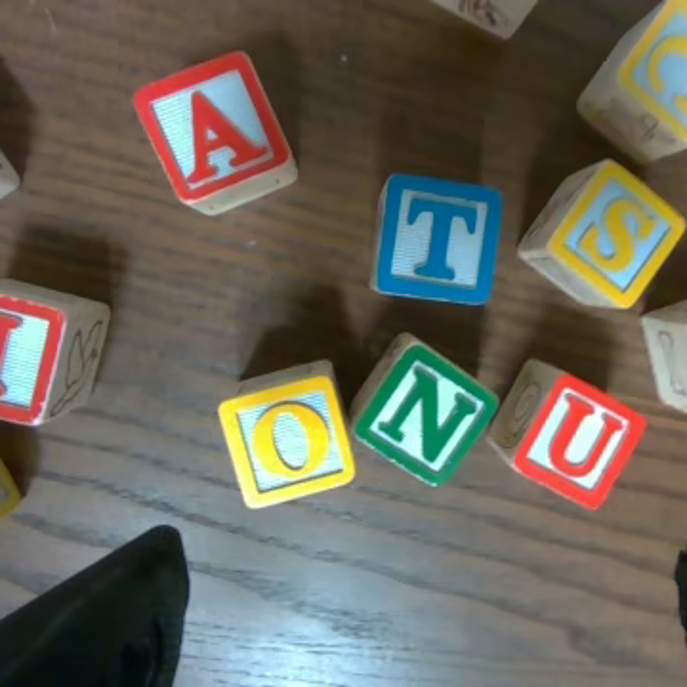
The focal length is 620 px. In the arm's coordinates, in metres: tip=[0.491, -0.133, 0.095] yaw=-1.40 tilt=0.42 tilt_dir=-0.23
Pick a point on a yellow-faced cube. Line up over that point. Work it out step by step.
Yellow-faced cube: at (281, 418)
Going straight down, the gripper lands at: (379, 453)
Gap right in the image: about -0.025 m
Gap up in the image: about 0.009 m
Image right, in the arm's axes = (cos(yaw), sin(yaw)) = (cos(-1.40), sin(-1.40)) = (0.170, -0.985)
Image up, in the arm's axes = (-sin(yaw), cos(yaw)) = (0.985, 0.170)
Move = gap right * image right + gap up * image up = -0.025 * (0.170, -0.985) + 0.009 * (0.985, 0.170) = (0.005, 0.026) m
Target = tip + move = (0.491, -0.133) + (0.005, 0.026) = (0.496, -0.107) m
Length of the move = sqrt(0.005^2 + 0.026^2) = 0.026 m
Lined up already (within 0.02 m)? 0.026 >= 0.02, so no
